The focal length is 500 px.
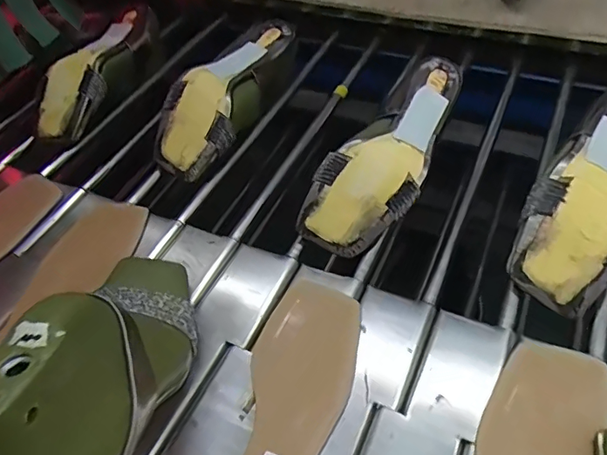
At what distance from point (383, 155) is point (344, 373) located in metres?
0.19

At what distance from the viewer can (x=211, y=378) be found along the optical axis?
386 mm

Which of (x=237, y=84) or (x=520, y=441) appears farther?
(x=237, y=84)

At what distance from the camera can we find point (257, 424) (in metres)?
0.36

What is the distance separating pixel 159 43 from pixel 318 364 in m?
0.50

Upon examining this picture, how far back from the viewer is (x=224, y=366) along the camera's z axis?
1.281 ft

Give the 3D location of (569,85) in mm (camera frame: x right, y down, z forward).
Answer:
(322, -171, 603)

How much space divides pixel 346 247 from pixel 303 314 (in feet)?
0.25

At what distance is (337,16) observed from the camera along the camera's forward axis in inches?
28.73

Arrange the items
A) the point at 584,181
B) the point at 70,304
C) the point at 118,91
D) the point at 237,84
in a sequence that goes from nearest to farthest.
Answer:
the point at 70,304
the point at 584,181
the point at 237,84
the point at 118,91

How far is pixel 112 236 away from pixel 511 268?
410 millimetres

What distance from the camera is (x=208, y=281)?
1.480 ft

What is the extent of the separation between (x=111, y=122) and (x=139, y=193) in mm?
150

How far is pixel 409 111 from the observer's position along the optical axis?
0.48 metres

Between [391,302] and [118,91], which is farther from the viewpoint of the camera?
[118,91]

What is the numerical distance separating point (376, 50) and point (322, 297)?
0.41 m

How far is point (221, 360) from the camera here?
1.292 feet

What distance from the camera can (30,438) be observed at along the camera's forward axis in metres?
0.23

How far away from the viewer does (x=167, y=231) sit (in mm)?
492

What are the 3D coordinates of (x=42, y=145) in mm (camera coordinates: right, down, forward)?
(-314, -99, 595)

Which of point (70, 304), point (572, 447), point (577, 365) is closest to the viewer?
point (70, 304)

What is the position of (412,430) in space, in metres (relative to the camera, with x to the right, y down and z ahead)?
(0.077, 0.143, 0.351)
